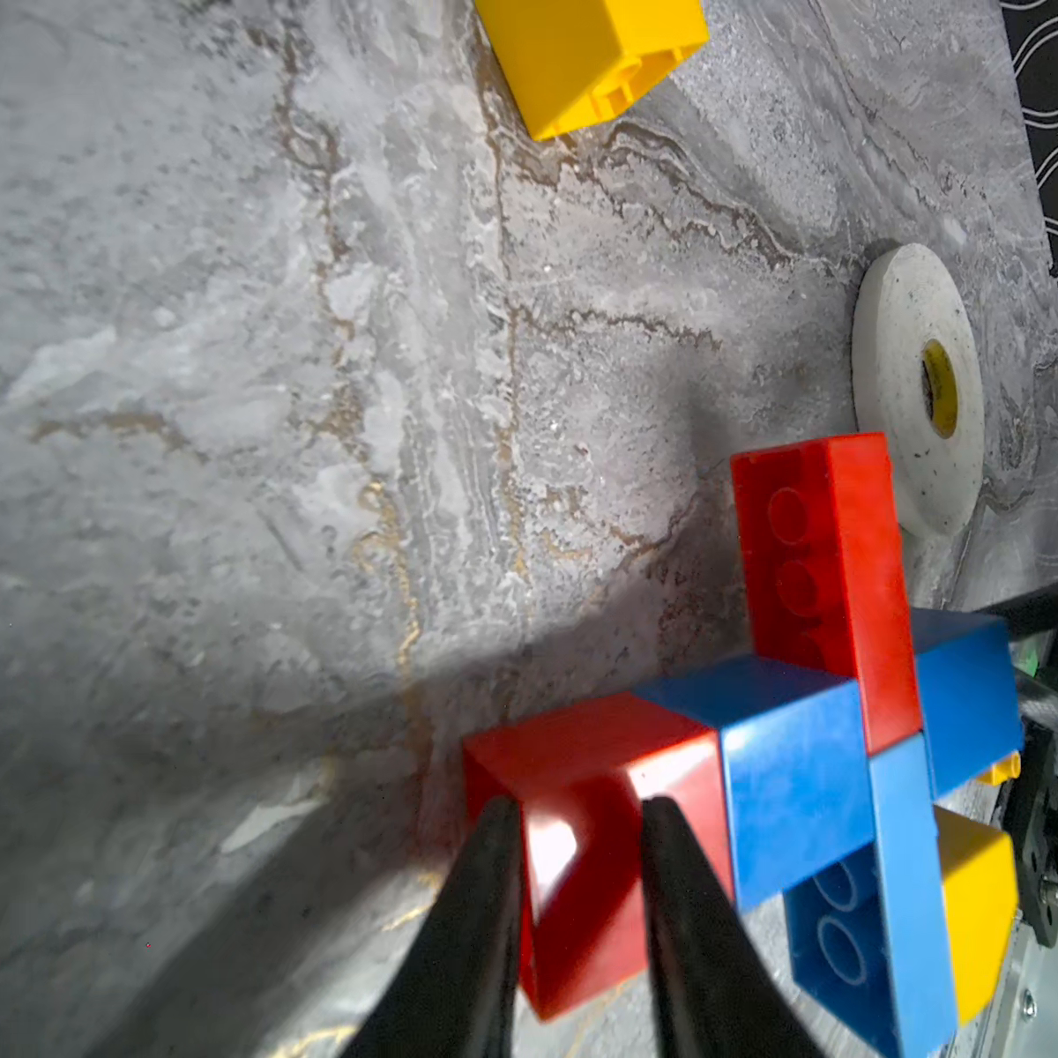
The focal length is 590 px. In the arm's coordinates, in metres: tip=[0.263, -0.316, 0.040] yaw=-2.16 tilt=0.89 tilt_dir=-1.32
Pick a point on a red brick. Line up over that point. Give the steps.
Red brick: pixel (590, 917)
Where the gripper would land: (589, 836)
Error right in the image ~ -0.001 m
Error up in the image ~ -0.011 m
Image right, in the arm's axes = (cos(yaw), sin(yaw)) = (cos(-2.16), sin(-2.16)) = (-0.556, -0.831)
Image up, in the arm's axes = (-sin(yaw), cos(yaw)) = (0.831, -0.556)
Move = error right * image right + error up * image up = -0.001 * (-0.556, -0.831) + (-0.011) * (0.831, -0.556) = (-0.009, 0.007) m
New position = tip + move = (0.263, -0.316) + (-0.009, 0.007) = (0.254, -0.309) m
Distance to move = sqrt((-0.009)**2 + 0.007**2) = 0.011 m
Already lined up (within 0.02 m)? 0.011 < 0.02, so yes
